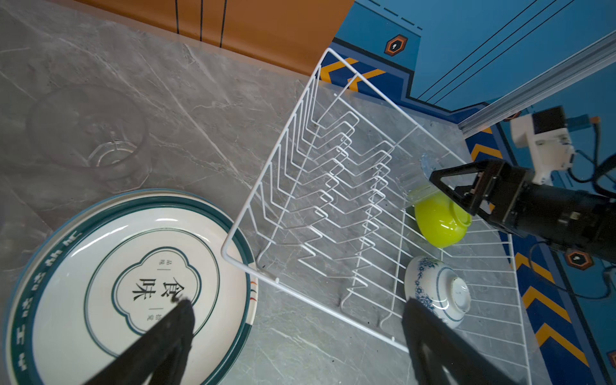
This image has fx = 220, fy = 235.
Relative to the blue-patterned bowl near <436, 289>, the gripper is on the left.
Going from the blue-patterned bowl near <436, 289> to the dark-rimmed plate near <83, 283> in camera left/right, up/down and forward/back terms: 418 millimetres left, 66 millimetres up and 138 millimetres back.
